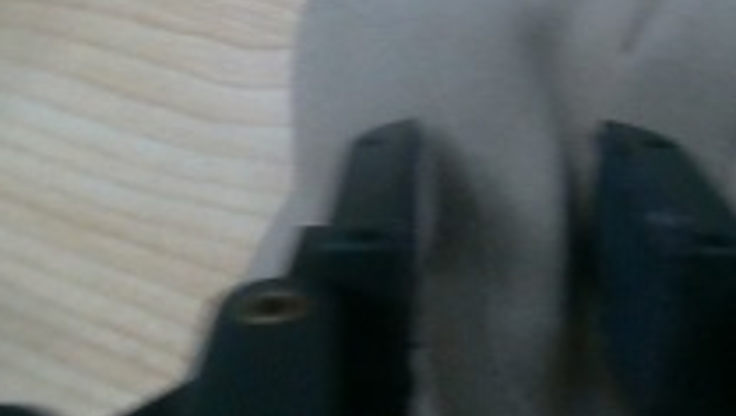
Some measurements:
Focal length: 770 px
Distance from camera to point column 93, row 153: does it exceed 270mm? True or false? False
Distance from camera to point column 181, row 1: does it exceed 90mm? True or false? True
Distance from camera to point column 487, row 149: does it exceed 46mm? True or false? True
